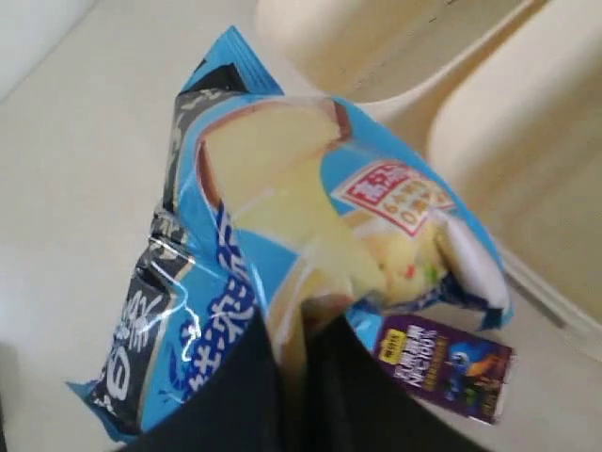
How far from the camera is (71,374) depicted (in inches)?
19.44

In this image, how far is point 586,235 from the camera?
1.089ft

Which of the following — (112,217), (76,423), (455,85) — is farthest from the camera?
(112,217)

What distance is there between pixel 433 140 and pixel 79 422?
1.435ft

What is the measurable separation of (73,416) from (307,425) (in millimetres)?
477

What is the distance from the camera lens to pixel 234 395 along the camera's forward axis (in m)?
0.07

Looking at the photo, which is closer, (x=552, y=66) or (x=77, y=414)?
(x=552, y=66)

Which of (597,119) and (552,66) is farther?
(597,119)

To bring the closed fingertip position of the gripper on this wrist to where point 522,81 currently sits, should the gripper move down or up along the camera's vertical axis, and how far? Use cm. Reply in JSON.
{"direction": "up", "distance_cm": 10.7}

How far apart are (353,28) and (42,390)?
489 mm

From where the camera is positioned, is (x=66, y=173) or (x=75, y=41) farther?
(x=75, y=41)

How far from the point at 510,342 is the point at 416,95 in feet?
0.63

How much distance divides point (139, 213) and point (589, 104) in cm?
45.7

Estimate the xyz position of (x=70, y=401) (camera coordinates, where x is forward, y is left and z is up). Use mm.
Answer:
(480, 235, -201)

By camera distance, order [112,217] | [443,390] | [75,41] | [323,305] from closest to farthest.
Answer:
[323,305], [443,390], [112,217], [75,41]

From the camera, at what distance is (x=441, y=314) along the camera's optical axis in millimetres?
353

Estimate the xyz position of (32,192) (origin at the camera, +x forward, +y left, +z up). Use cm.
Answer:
(66.2, 37.8, 1.9)

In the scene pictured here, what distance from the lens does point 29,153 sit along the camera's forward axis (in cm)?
70.7

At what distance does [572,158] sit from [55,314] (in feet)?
1.80

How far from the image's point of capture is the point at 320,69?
418 millimetres

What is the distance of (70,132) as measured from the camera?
2.236ft

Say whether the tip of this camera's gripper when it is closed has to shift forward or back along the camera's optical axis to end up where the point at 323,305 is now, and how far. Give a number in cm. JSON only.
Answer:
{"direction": "back", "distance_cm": 2.4}

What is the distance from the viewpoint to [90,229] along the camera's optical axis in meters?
0.57

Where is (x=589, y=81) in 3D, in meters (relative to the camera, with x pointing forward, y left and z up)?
(0.326, -0.202, 0.087)

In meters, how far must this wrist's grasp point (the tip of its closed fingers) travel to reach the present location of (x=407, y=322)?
0.24

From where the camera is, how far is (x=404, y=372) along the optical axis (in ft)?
1.07

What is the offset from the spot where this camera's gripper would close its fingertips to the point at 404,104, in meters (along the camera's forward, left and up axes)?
(0.141, -0.060, 0.089)
